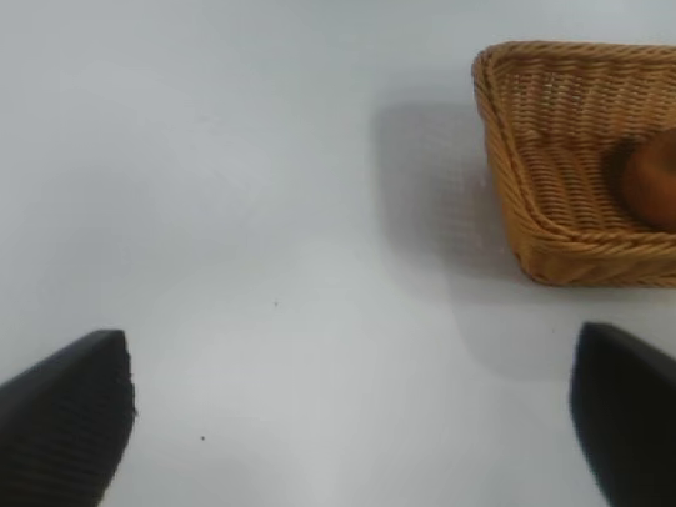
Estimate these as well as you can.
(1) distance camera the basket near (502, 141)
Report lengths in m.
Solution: About 0.423 meters.
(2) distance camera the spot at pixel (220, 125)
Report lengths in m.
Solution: About 0.529 meters.
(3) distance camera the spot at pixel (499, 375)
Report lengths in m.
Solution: About 0.411 meters.
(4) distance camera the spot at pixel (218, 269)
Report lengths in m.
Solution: About 0.446 meters.
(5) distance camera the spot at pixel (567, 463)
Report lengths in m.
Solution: About 0.380 meters.
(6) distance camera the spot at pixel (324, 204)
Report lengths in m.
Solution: About 0.486 meters.
